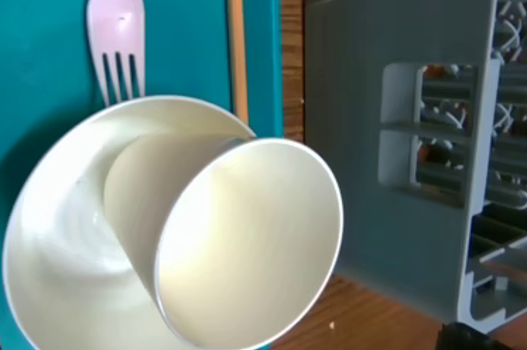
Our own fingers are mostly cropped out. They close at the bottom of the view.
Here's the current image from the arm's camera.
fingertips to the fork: left 1.6in, up 2.1in, forward 5.3in
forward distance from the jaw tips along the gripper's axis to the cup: 4.4in
